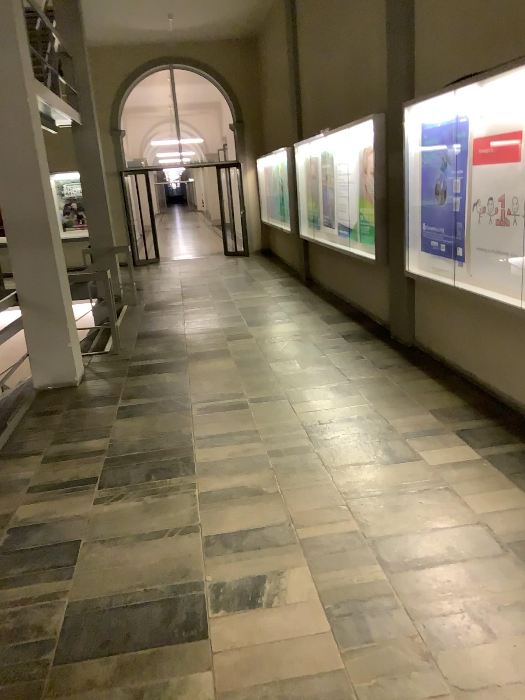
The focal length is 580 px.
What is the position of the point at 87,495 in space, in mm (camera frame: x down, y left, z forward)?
(867, 987, 3285)

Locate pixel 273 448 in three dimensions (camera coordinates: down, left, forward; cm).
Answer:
(68, -8, 369)

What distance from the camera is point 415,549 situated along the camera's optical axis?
257 cm

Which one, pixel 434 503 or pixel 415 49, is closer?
pixel 434 503

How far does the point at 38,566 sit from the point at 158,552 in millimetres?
553

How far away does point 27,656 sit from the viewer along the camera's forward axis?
2.14 m

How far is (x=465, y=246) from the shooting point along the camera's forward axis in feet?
14.3

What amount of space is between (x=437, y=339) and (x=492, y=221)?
132 cm

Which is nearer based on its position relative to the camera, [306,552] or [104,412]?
[306,552]

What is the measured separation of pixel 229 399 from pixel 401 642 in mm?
2680

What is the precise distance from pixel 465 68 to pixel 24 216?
363cm

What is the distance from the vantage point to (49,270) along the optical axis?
4973 millimetres

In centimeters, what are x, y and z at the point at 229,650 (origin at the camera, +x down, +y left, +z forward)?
(112, 11, 209)

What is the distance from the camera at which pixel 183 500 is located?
3.16 metres

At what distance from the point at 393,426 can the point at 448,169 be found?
2.04m

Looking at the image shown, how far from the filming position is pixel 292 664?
2016mm

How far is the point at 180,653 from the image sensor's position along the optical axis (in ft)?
6.90

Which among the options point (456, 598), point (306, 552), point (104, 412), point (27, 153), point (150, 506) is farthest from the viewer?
point (27, 153)

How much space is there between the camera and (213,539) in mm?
2785

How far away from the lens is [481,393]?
4.21 meters

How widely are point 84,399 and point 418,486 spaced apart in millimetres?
2898

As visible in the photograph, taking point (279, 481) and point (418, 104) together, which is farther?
point (418, 104)

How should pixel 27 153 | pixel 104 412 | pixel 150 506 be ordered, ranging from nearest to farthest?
pixel 150 506
pixel 104 412
pixel 27 153
